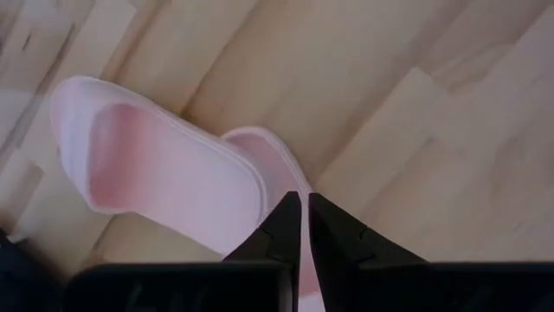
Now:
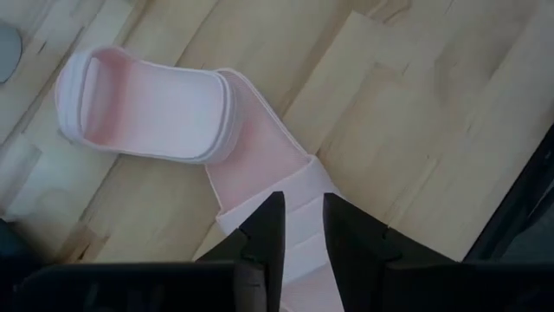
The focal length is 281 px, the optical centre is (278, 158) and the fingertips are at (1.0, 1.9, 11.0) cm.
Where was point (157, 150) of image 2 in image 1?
[168, 222]
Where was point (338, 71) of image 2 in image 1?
[384, 140]
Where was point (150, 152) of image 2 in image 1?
[159, 220]
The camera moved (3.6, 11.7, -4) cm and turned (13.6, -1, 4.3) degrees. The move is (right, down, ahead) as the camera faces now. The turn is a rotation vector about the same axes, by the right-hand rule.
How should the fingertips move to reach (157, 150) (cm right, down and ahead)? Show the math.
Same point in image 1: (168, 222)
Lens distortion: small
Without the rotation = (168, 222) rotated by (-13.6, 1, -4.3) degrees = (172, 306)
Disparity in y = 306 - 150 = 156 px
Pixels from centre = 306 - 158 = 148 px
Depth = (focal length × move down - pixels from centre × move ahead) / disparity = (281 × 11.7 - 148 × (-4)) / 156 = (3287.7 - (-592)) / 156 = 3879.7 / 156 = 24.9 cm
Right of the camera = (x - centre x) × depth / focal length = (157 - 278) × 24.9 / 281 = -10.7 cm
Down from the camera = (y - centre y) × depth / focal length = (150 - 158) × 24.9 / 281 = -0.7 cm
From the fingertips = (right, down, depth) - fingertips = (-10.7, -0.7, 24.9) - (1.0, 1.9, 11.0) = (-11.7, -2.6, 13.9) cm
Would closing now pinch that exact spot? no
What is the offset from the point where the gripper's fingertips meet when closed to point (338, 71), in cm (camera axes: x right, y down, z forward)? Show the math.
Same point in image 1: (384, 140)
Lens distortion: small
Without the rotation = (384, 140) rotated by (-13.6, 1, -4.3) degrees = (392, 199)
Disparity in y = 199 - 71 = 128 px
Pixels from centre = 199 - 158 = 41 px
Depth = (focal length × move down - pixels from centre × move ahead) / disparity = (281 × 11.7 - 41 × (-4)) / 128 = (3287.7 - (-164)) / 128 = 3451.7 / 128 = 27.0 cm
Right of the camera = (x - centre x) × depth / focal length = (338 - 278) × 27.0 / 281 = 5.8 cm
Down from the camera = (y - centre y) × depth / focal length = (71 - 158) × 27.0 / 281 = -8.4 cm
From the fingertips = (right, down, depth) - fingertips = (5.8, -8.4, 27.0) - (1.0, 1.9, 11.0) = (4.8, -10.3, 16.0) cm
Would closing now pinch that exact spot? no
